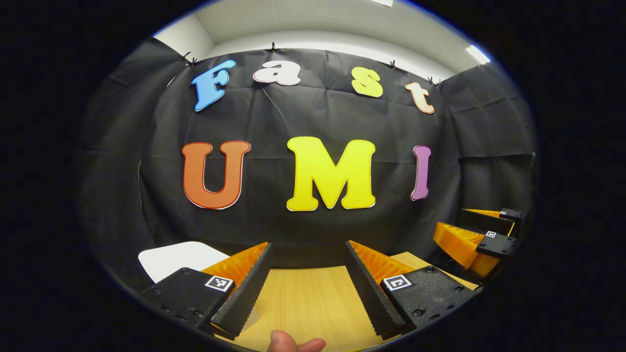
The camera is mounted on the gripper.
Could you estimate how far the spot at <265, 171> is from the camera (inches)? The spot at <265, 171> sits about 19.9in away.
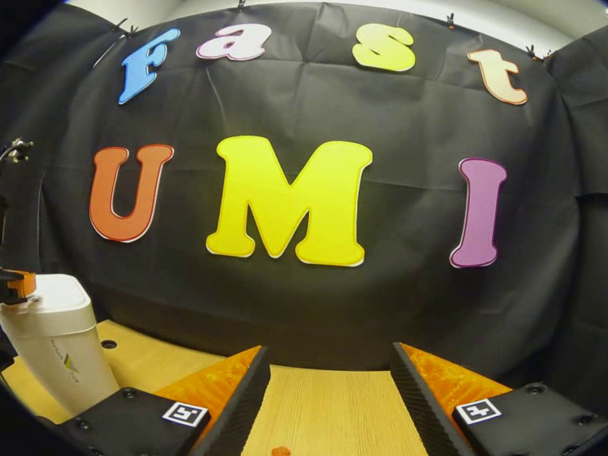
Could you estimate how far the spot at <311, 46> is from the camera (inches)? The spot at <311, 46> sits about 23.7in away.
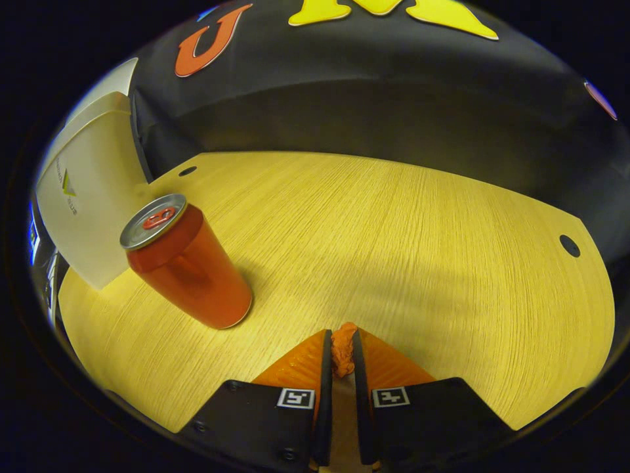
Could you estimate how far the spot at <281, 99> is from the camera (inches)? The spot at <281, 99> sits about 12.8in away.
